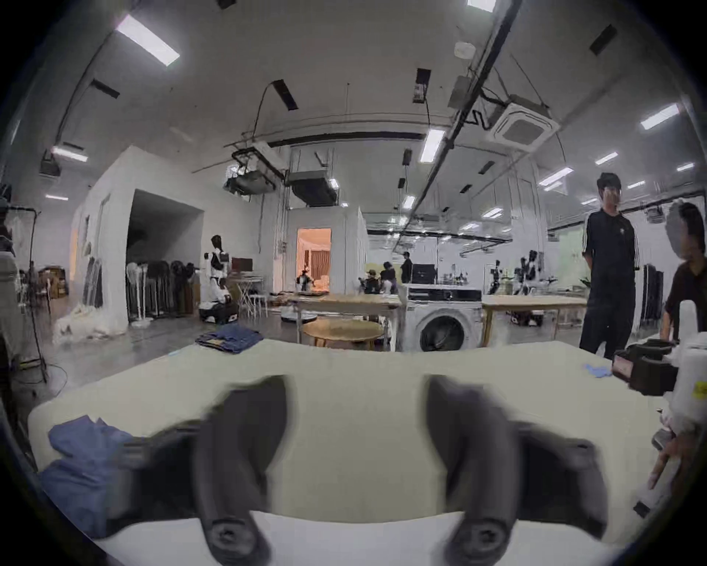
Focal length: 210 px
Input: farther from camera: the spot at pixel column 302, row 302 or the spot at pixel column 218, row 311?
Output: spot at pixel column 218, row 311
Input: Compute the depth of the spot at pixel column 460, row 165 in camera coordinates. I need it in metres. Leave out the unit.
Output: 6.4
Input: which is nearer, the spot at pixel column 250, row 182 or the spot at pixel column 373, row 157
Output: spot at pixel column 250, row 182
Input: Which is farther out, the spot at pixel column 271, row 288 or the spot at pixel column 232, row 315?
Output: spot at pixel column 271, row 288
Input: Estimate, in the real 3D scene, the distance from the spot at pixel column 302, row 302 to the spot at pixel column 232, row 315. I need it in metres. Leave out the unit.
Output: 2.5
